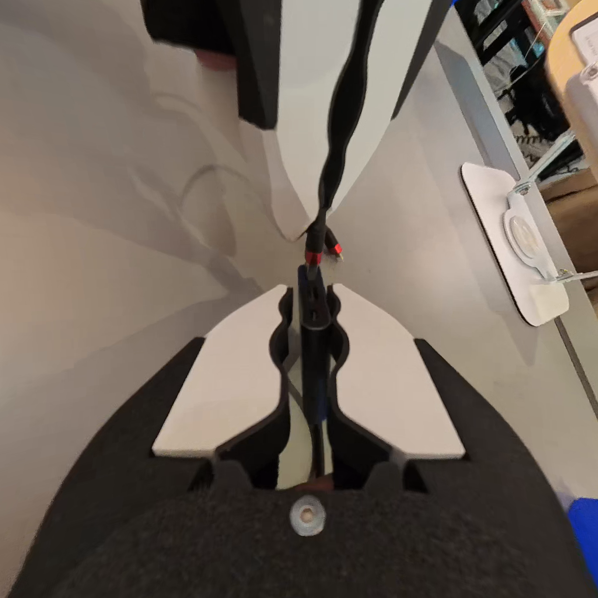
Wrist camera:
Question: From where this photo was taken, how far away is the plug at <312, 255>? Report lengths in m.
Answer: 0.132 m

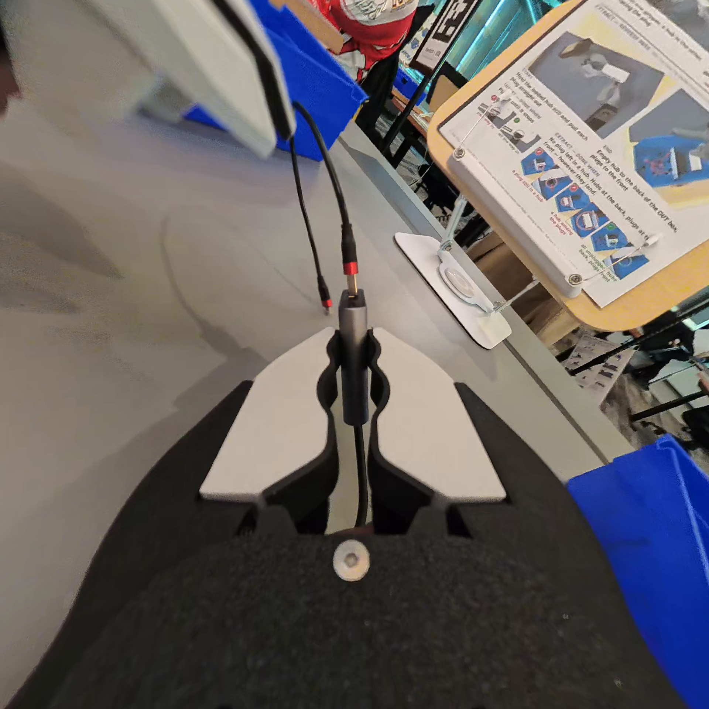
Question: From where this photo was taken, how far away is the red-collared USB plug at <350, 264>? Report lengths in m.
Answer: 0.128 m

